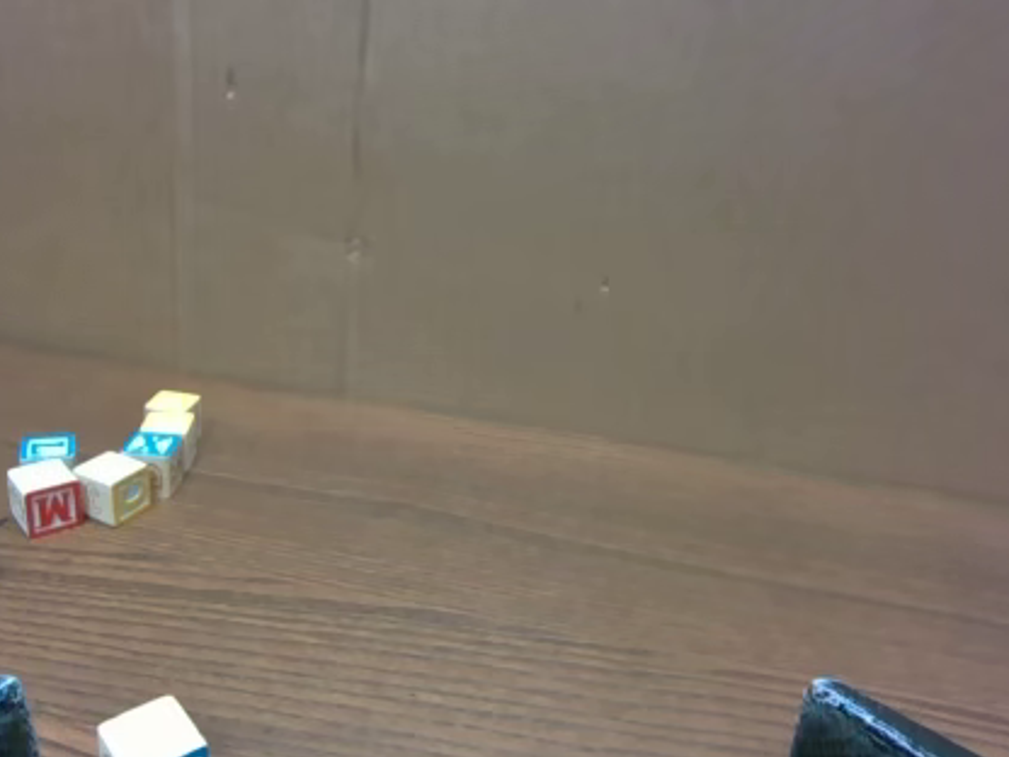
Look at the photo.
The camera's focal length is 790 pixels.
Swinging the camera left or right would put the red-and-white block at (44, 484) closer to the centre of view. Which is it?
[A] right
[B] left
B
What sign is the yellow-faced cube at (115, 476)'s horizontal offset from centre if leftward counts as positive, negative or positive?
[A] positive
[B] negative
A
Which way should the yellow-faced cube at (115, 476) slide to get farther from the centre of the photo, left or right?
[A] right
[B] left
B
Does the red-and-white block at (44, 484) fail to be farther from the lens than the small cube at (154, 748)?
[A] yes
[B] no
B
